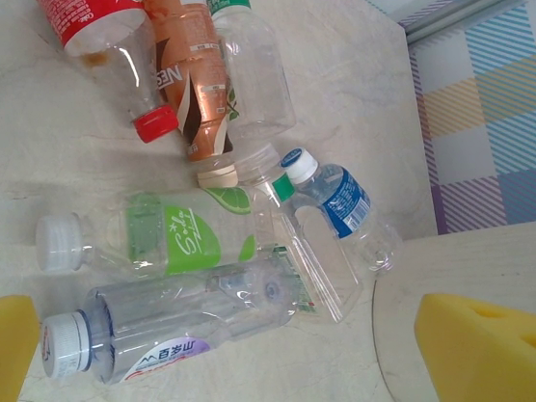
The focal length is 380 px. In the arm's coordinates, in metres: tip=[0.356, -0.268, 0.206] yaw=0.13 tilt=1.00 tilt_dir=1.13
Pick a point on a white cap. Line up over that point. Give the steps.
White cap: pixel (62, 345)
Where the gripper would land: (28, 306)
Gap right in the picture: about 0.009 m
Gap up in the picture: about -0.019 m
Picture right, in the arm's axes = (cos(yaw), sin(yaw)) = (cos(0.13), sin(0.13)) = (0.992, 0.130)
Picture up, in the arm's axes = (-sin(yaw), cos(yaw)) = (-0.130, 0.992)
Move = gap right * picture right + gap up * picture up = 0.009 * (0.992, 0.130) + (-0.019) * (-0.130, 0.992) = (0.011, -0.018) m
Target = tip + move = (0.356, -0.268) + (0.011, -0.018) = (0.367, -0.286) m
Distance to move = sqrt(0.011^2 + (-0.018)^2) = 0.021 m
Lined up before moving (within 0.02 m)? 0.021 >= 0.02, so no
